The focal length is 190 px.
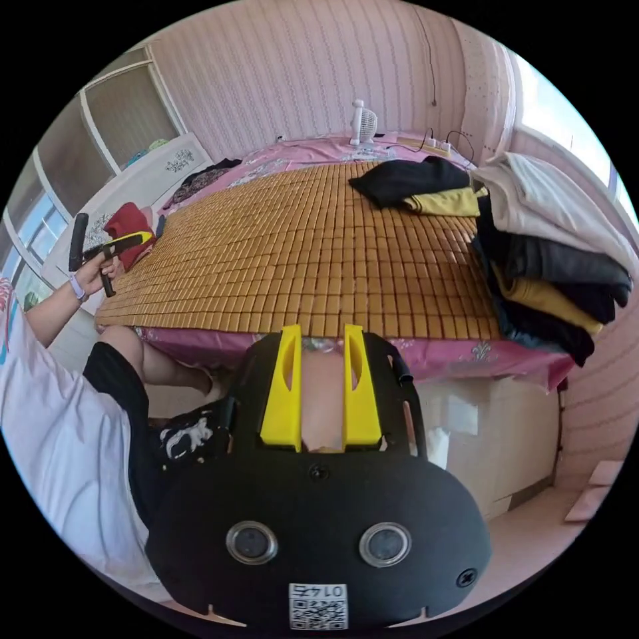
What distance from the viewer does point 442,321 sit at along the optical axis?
305 millimetres

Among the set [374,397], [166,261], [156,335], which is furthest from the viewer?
[166,261]

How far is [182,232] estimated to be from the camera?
28.83 inches

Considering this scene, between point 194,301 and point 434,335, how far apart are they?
0.588 meters

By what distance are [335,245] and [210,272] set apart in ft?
1.235

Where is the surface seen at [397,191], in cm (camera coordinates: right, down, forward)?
(24.3, -41.3, 46.6)

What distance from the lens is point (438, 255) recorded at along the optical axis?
0.373 meters

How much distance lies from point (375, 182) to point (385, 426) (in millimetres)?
712

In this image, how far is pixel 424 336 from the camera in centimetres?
30.1

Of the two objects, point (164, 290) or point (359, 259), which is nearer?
point (359, 259)

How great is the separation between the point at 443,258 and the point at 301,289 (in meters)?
0.343

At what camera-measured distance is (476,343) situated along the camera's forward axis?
277 millimetres

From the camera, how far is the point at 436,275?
35.1 centimetres

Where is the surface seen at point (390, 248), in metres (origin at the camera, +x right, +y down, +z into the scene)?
(0.169, -0.180, 0.408)

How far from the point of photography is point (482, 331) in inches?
10.96

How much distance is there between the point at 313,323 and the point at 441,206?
53.2cm

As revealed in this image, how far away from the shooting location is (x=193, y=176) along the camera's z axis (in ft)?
3.901

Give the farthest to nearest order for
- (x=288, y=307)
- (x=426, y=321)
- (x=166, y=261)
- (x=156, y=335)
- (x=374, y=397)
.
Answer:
(x=166, y=261)
(x=156, y=335)
(x=288, y=307)
(x=426, y=321)
(x=374, y=397)

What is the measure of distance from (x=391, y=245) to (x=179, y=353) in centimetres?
72.7

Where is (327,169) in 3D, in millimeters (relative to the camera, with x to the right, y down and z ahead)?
(39, -758, 732)

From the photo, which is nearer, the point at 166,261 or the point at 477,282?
the point at 477,282

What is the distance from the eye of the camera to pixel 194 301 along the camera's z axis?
45.3cm
